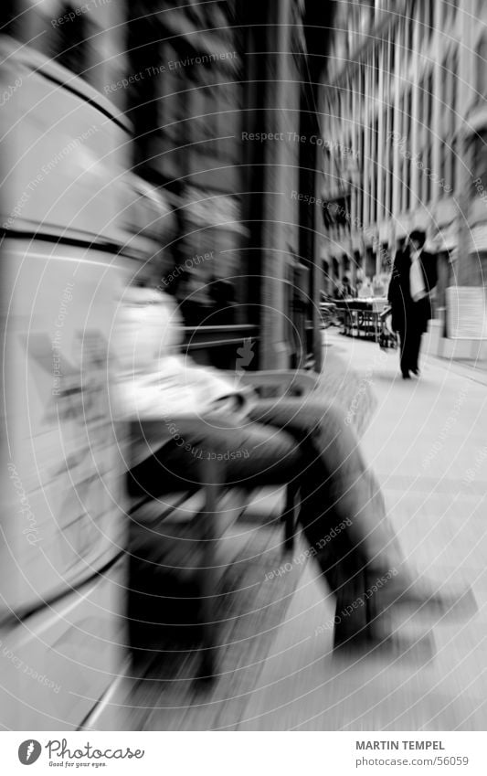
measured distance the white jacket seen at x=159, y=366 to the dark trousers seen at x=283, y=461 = 0.41 m
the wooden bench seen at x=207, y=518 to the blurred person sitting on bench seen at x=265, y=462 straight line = 0.20 m
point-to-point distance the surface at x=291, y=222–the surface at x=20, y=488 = 1.08 m
